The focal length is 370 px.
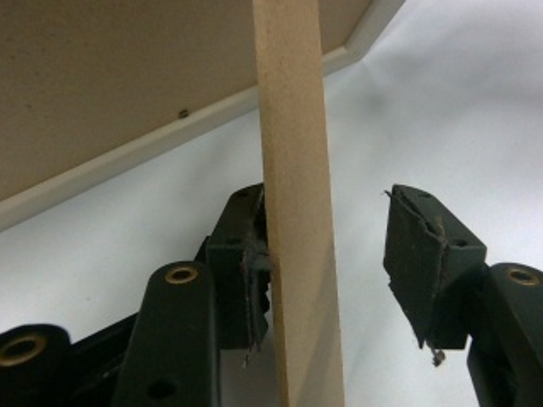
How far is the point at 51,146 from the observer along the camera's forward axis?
0.160m

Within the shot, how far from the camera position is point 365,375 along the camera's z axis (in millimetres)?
146

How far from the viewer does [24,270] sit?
17.4cm

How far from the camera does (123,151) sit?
19.1 centimetres

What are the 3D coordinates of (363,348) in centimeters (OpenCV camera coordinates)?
(3.9, 6.1, 15.1)

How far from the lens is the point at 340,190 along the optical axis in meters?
0.189

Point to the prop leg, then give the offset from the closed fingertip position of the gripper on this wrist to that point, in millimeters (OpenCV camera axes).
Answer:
(296, 204), offset (-12, -7, -36)

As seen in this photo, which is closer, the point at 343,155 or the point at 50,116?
the point at 50,116

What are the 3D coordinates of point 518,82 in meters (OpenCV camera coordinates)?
(0.157, -0.077, 0.223)

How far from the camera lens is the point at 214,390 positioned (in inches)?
1.99

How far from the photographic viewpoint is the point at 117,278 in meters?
0.171

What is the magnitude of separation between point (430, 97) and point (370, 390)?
0.168 meters

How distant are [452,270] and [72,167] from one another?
6.91 inches

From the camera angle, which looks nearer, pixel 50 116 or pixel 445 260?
pixel 445 260

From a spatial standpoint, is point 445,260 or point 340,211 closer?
point 445,260

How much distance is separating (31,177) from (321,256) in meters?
0.150

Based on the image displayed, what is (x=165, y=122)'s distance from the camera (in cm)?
19.4

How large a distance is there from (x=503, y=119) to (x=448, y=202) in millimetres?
72
